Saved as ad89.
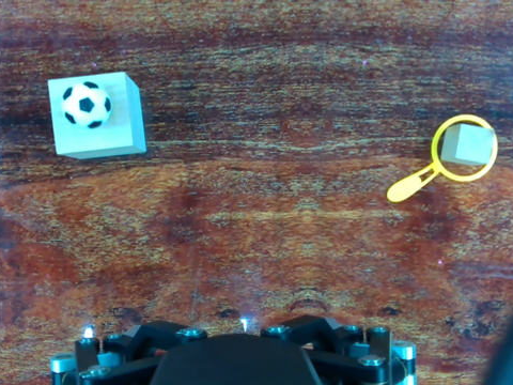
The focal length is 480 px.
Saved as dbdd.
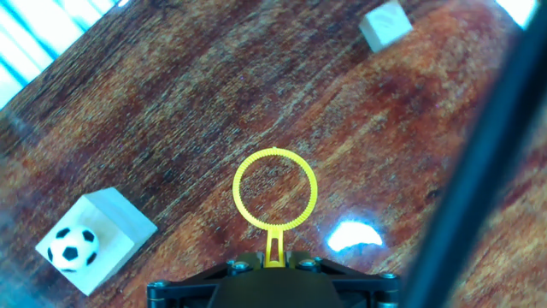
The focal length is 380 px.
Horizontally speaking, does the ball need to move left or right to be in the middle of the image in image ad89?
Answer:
right
